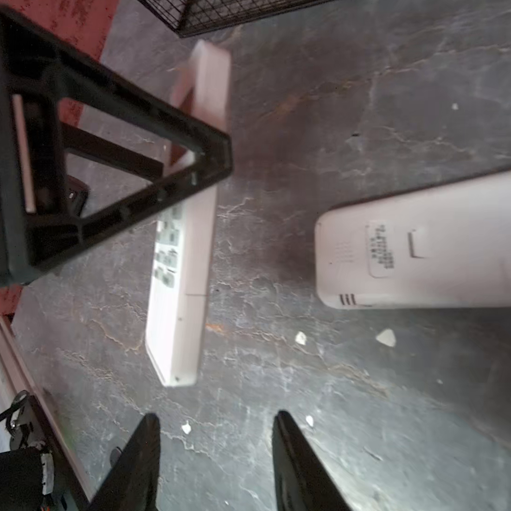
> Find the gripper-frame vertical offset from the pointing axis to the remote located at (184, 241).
1.3 inches up.
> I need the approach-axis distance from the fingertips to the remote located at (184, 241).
2.3 inches.
